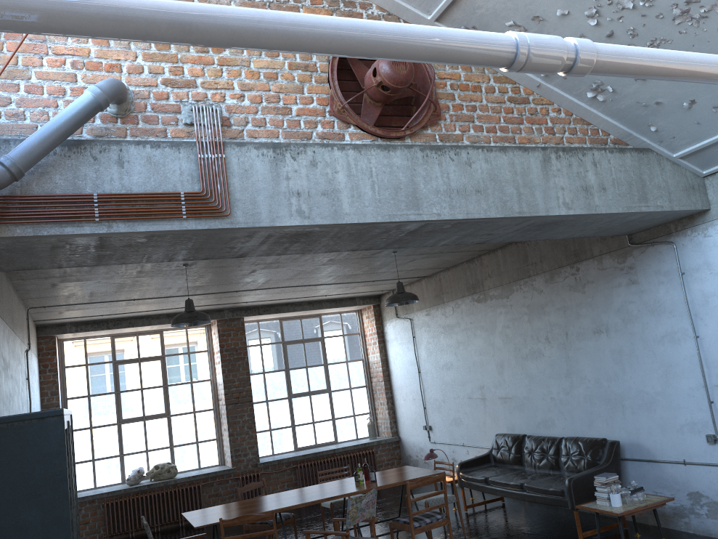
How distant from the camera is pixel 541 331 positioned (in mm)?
9334

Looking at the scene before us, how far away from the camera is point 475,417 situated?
11046mm

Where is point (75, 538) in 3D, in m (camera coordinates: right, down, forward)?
(-1.97, 1.86, 4.47)

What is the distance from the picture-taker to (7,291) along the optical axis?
7.20m

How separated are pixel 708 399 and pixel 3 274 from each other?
25.2ft

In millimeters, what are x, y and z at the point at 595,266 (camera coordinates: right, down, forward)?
(3040, -42, 8271)

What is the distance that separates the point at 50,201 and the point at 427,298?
878cm

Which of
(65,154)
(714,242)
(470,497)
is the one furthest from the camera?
(470,497)

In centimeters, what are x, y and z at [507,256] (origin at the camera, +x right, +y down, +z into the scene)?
(230, -20, 993)

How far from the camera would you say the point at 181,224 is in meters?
4.56

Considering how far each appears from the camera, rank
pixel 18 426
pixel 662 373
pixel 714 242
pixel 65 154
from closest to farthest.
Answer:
pixel 18 426 < pixel 65 154 < pixel 714 242 < pixel 662 373

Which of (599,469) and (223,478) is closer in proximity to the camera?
(599,469)

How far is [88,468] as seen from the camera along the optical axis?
39.9 feet

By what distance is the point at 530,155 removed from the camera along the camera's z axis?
5930 millimetres

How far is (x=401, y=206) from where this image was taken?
5.29 m

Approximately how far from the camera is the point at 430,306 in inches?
480

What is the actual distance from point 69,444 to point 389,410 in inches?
388

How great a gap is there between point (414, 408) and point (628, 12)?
9395 millimetres

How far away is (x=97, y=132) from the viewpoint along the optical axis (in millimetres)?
4569

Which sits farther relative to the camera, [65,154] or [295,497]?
[295,497]

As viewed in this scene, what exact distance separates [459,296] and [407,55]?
975 centimetres

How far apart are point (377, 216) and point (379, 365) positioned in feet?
30.5

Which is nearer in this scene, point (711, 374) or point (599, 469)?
point (711, 374)
